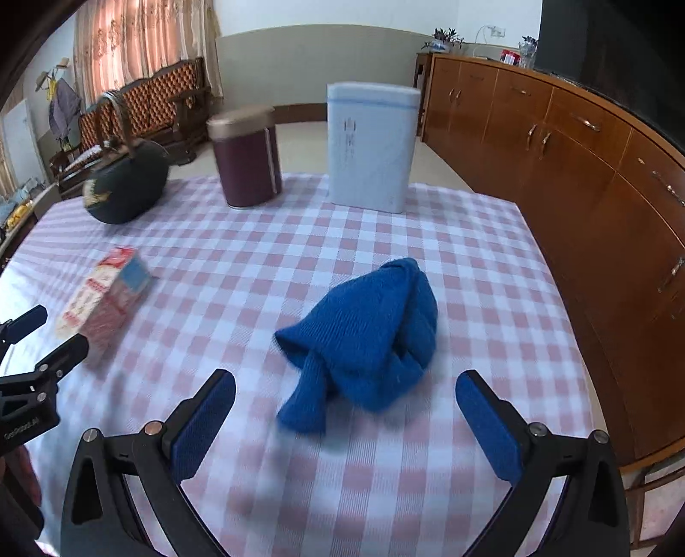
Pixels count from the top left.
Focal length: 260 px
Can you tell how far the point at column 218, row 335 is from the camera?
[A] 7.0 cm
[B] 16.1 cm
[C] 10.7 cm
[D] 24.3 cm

B

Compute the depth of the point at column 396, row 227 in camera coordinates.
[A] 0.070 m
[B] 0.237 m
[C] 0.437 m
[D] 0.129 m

B

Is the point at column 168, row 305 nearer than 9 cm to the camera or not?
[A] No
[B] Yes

A

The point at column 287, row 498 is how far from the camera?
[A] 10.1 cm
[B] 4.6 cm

A

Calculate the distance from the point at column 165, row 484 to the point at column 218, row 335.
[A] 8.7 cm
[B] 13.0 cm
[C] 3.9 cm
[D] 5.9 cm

B

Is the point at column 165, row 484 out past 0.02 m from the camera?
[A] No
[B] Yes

B

